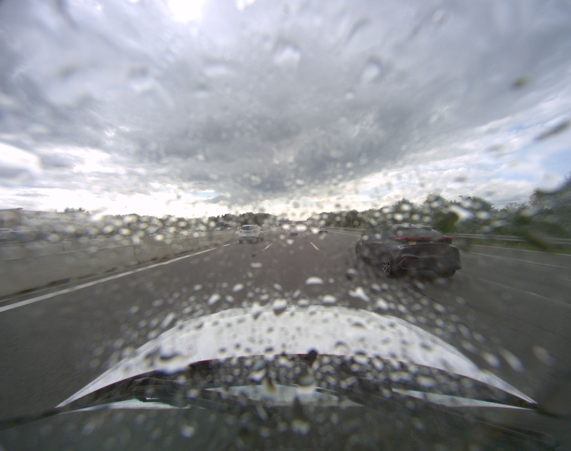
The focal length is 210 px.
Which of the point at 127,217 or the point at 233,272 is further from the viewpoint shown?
the point at 127,217

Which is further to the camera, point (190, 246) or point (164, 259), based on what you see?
point (190, 246)

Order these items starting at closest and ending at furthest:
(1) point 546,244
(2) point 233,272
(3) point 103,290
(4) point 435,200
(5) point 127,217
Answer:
1. (3) point 103,290
2. (2) point 233,272
3. (1) point 546,244
4. (5) point 127,217
5. (4) point 435,200

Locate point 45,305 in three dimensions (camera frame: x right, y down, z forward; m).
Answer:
(-5.20, 1.72, 4.56)

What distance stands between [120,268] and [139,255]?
1245 mm

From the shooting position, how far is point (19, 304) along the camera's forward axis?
173 inches

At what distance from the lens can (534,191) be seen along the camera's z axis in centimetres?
1621

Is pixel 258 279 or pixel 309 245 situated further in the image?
pixel 309 245

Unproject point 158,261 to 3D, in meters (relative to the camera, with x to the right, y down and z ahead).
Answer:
(-6.03, 1.69, 9.82)

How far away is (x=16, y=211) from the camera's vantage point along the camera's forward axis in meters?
20.2

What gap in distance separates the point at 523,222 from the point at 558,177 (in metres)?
4.23

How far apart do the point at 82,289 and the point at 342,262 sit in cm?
817

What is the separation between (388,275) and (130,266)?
9701mm

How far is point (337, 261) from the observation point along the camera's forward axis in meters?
8.97

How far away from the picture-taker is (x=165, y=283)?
19.2 ft

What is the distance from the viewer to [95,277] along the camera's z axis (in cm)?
635

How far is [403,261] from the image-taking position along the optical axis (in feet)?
16.9

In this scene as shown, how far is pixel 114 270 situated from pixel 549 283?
13359mm

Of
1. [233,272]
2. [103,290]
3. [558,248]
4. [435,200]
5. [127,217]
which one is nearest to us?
[103,290]

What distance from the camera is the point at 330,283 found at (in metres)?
5.65

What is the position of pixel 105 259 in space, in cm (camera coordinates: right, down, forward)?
(-666, 126, 773)

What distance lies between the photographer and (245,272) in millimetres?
7152

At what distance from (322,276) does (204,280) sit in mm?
3402
